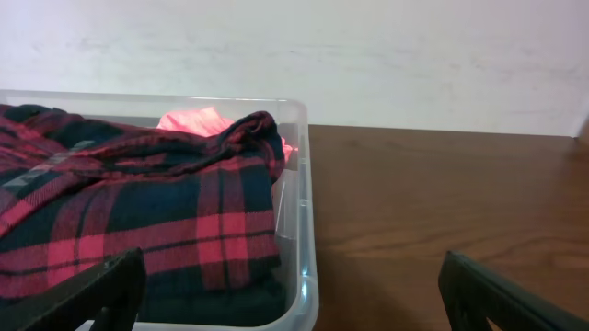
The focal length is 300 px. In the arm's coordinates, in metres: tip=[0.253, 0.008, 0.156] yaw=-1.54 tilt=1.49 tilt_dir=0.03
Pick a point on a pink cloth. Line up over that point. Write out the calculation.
Pink cloth: at (195, 120)
Where the gripper would land: below the image
Error right in the image ≈ -0.103 m
Error up in the image ≈ 0.232 m
Image right, in the arm's axes = (cos(yaw), sin(yaw)) = (cos(-1.54), sin(-1.54)) = (0.031, -1.000)
Image up, in the arm's axes = (-sin(yaw), cos(yaw)) = (1.000, 0.031)
Move = error right × image right + error up × image up = -0.103 × (0.031, -1.000) + 0.232 × (1.000, 0.031) = (0.229, 0.110) m
New position = tip + move = (0.253, 0.008) + (0.229, 0.110) = (0.482, 0.118) m
Length of the move = √(0.229² + 0.110²) = 0.254 m
Lined up before the move (within 0.02 m)? 0.254 ≥ 0.02, so no
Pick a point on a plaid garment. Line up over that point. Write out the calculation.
Plaid garment: at (139, 211)
Where the gripper would land: below the image
Error right in the image ≈ -0.091 m
Error up in the image ≈ 0.075 m
Image right, in the arm's axes = (cos(yaw), sin(yaw)) = (cos(-1.54), sin(-1.54)) = (0.031, -1.000)
Image up, in the arm's axes = (-sin(yaw), cos(yaw)) = (1.000, 0.031)
Move = error right × image right + error up × image up = -0.091 × (0.031, -1.000) + 0.075 × (1.000, 0.031) = (0.072, 0.093) m
New position = tip + move = (0.253, 0.008) + (0.072, 0.093) = (0.325, 0.101) m
Length of the move = √(0.072² + 0.093²) = 0.118 m
Lined up before the move (within 0.02 m)? 0.118 ≥ 0.02, so no
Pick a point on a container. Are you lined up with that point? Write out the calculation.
Container: at (304, 211)
Where the gripper would land: below the image
Error right in the image ≈ 0.007 m
Error up in the image ≈ 0.075 m
Image right, in the arm's axes = (cos(yaw), sin(yaw)) = (cos(-1.54), sin(-1.54)) = (0.031, -1.000)
Image up, in the arm's axes = (-sin(yaw), cos(yaw)) = (1.000, 0.031)
Move = error right × image right + error up × image up = 0.007 × (0.031, -1.000) + 0.075 × (1.000, 0.031) = (0.075, -0.005) m
New position = tip + move = (0.253, 0.008) + (0.075, -0.005) = (0.328, 0.003) m
Length of the move = √(0.075² + (-0.005)²) = 0.075 m
Lined up (within 0.02 m)? 0.075 ≥ 0.02, so no
